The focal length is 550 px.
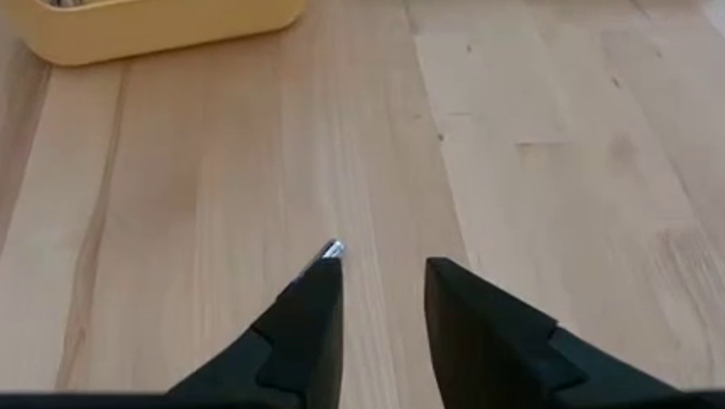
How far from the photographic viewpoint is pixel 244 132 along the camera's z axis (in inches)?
12.52

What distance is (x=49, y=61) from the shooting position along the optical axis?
1.043ft

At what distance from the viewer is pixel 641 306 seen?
0.287 meters

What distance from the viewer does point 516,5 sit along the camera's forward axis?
0.411 meters

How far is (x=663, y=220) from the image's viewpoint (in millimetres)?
318

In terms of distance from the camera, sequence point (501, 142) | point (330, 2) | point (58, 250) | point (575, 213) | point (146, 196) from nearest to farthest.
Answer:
point (58, 250) < point (146, 196) < point (575, 213) < point (501, 142) < point (330, 2)

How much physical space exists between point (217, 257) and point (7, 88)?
0.175m

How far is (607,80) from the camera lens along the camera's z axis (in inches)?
14.84

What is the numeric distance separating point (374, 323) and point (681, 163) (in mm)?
221

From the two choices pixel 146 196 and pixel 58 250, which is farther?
pixel 146 196

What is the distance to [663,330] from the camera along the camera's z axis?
0.282m

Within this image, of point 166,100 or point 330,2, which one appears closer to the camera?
point 166,100

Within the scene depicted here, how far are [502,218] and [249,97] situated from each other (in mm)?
166

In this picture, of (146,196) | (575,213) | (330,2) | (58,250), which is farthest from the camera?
(330,2)

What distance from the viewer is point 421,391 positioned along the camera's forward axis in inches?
9.90

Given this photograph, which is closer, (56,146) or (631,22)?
(56,146)

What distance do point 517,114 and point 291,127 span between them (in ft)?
0.470

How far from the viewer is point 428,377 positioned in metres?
0.255

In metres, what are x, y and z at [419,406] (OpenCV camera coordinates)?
(0.025, 0.089, 0.248)

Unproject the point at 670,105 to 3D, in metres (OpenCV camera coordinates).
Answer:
(0.203, -0.066, 0.370)

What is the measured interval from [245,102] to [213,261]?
10.8 cm

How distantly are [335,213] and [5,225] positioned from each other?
16.8 centimetres

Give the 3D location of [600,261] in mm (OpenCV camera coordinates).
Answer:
(126, 30, 299)
